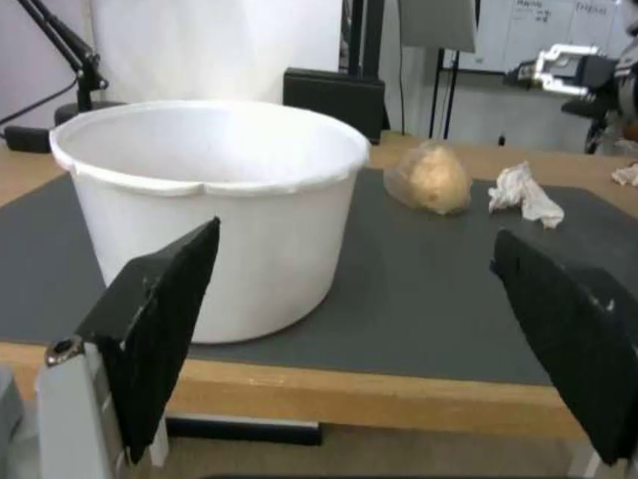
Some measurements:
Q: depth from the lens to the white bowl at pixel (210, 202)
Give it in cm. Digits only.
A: 19.6
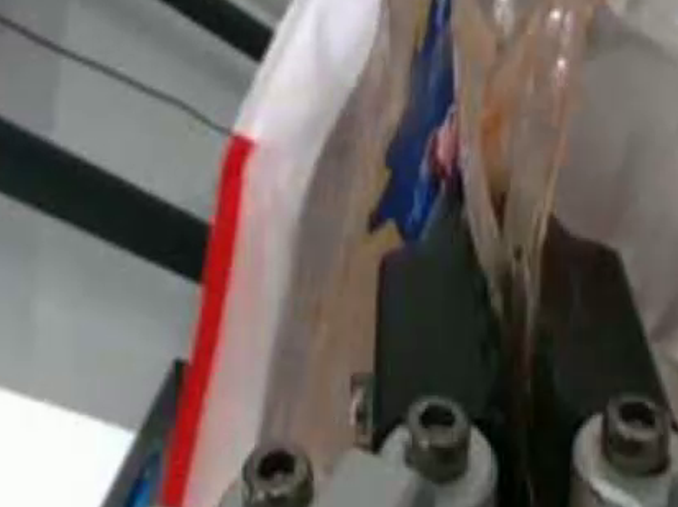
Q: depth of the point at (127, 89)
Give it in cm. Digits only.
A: 118.8
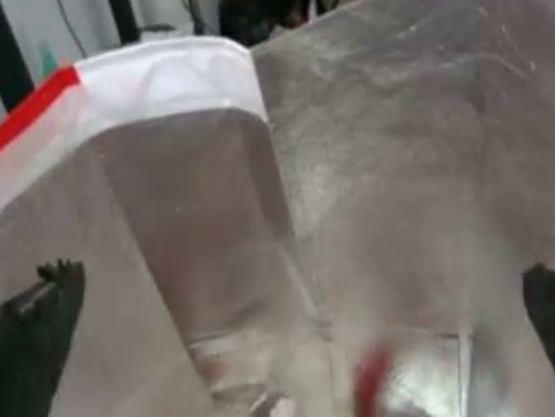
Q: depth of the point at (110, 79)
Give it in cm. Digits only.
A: 25.9
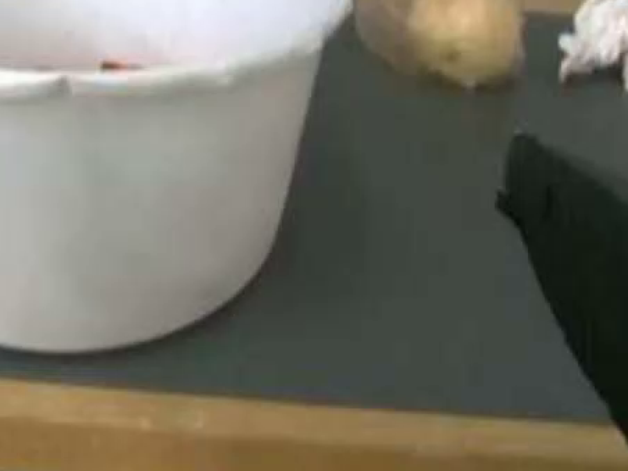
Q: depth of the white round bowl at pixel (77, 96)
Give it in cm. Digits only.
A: 18.5
